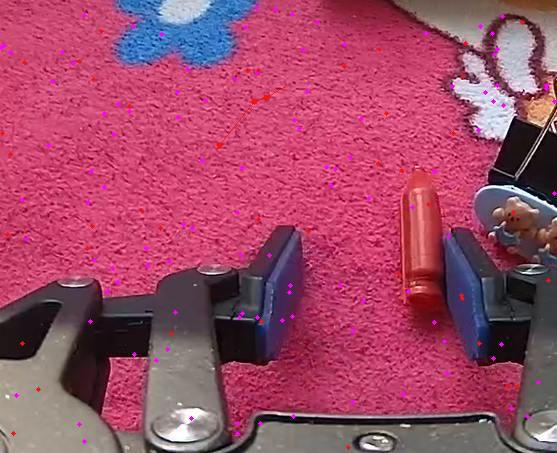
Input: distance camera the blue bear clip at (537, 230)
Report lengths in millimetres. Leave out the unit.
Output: 165
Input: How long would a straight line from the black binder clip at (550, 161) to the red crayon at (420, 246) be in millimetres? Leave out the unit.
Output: 54
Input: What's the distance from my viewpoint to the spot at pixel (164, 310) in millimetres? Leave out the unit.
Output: 95
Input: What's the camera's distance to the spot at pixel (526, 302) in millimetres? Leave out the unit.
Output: 102
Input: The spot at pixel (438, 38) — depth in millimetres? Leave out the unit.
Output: 235
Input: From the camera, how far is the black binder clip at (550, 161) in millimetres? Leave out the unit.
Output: 178
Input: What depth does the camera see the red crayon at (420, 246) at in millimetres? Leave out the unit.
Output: 160
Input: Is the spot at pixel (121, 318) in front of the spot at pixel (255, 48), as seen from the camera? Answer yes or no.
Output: yes
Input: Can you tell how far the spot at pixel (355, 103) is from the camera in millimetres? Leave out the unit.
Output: 215
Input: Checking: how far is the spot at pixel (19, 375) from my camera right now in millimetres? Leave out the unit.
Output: 74
